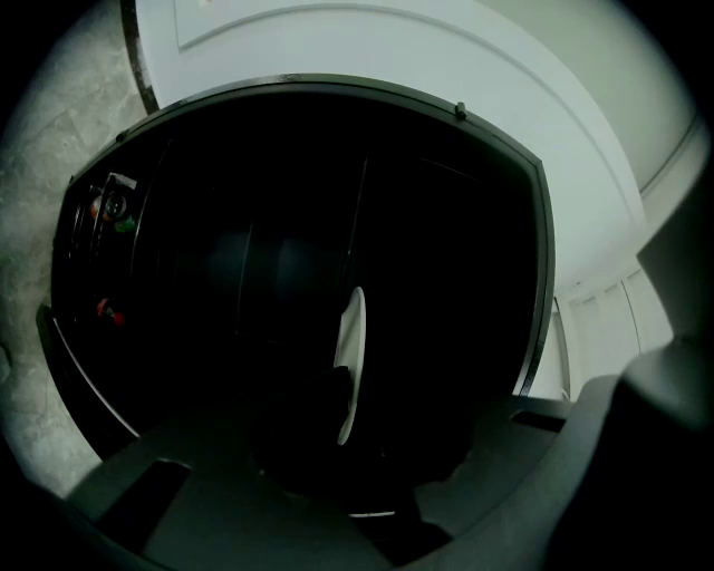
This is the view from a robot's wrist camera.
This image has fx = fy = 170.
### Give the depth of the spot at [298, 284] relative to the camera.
32.1 centimeters

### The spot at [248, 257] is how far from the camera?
30.8 centimeters

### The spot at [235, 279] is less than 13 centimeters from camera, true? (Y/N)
N

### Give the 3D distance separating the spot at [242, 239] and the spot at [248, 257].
4.0 centimeters

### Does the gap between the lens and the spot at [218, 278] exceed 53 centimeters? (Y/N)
N

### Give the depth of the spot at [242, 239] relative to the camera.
30.3 centimeters

